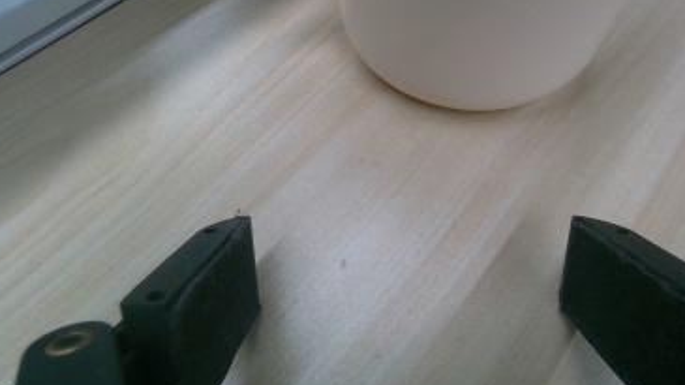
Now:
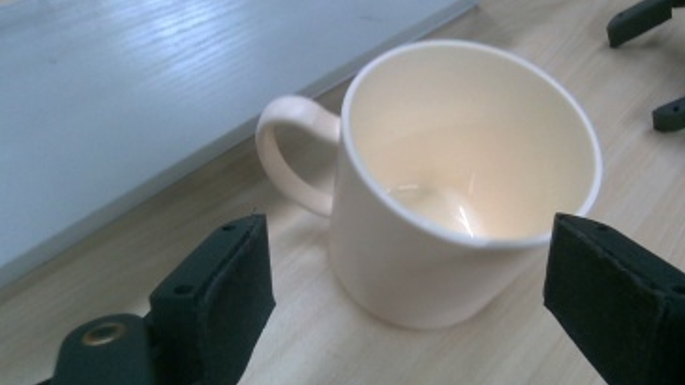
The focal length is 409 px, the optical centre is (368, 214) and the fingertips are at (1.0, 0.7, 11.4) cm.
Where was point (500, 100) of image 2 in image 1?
out of view
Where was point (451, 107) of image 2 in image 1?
out of view
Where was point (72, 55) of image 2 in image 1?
out of view
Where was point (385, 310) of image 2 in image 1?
[440, 96]
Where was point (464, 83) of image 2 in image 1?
out of view
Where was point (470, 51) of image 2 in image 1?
out of view
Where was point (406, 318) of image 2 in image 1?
[473, 100]
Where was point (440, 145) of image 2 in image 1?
out of view
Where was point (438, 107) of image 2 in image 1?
out of view
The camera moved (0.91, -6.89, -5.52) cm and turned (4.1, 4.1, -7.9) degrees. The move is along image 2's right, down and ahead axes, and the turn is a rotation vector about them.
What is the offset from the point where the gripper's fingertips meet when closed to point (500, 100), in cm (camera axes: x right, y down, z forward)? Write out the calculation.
In image 1: out of view, so can't triangulate
Estimated depth: about 16.8 cm
Right of the camera = (x - centre x) * depth / focal length = (500 - 368) * 16.8 / 409 = 5.4 cm
Down from the camera = (y - centre y) * depth / focal length = (100 - 214) * 16.8 / 409 = -4.7 cm
Offset = (right, down, depth) - fingertips = (5.4, -4.7, 16.8) - (1.0, 0.7, 11.4) = (4.4, -5.4, 5.4) cm
Between the fingers? no
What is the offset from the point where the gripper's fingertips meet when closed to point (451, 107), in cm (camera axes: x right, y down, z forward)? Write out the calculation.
In image 1: out of view, so can't triangulate
Estimated depth: about 17.8 cm
Right of the camera = (x - centre x) * depth / focal length = (451 - 368) * 17.8 / 409 = 3.6 cm
Down from the camera = (y - centre y) * depth / focal length = (107 - 214) * 17.8 / 409 = -4.7 cm
Offset = (right, down, depth) - fingertips = (3.6, -4.7, 17.8) - (1.0, 0.7, 11.4) = (2.6, -5.4, 6.4) cm
Between the fingers? no
